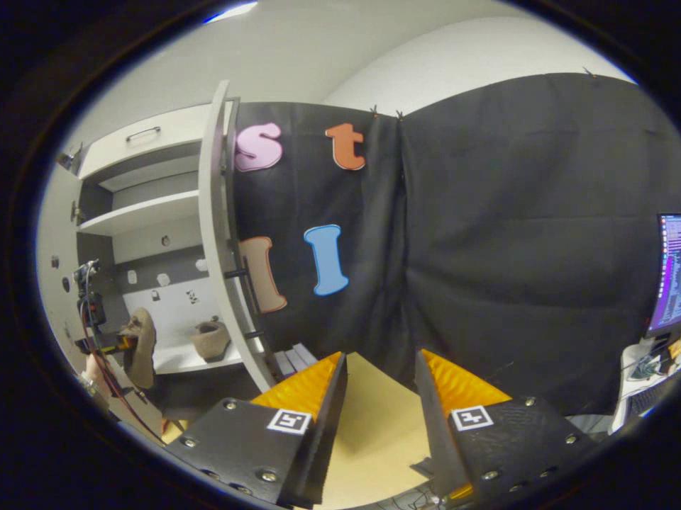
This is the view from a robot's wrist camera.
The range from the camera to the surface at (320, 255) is 35.9 in.
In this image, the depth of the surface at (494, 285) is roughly 26.5 in.
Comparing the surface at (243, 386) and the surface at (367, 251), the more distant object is the surface at (367, 251).
